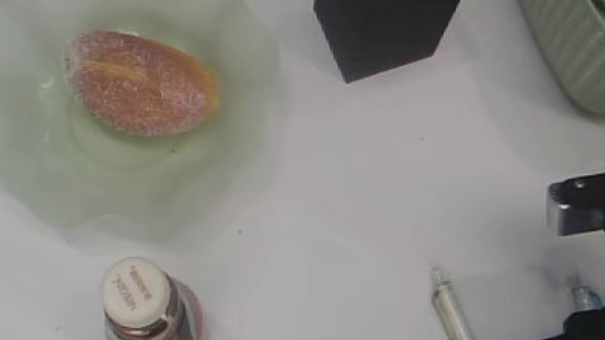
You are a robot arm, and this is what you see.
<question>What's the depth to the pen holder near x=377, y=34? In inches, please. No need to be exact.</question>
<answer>20 in.</answer>
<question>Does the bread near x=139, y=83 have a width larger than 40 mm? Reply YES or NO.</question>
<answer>YES.</answer>
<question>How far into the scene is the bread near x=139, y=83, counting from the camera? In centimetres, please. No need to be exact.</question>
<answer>50 cm.</answer>
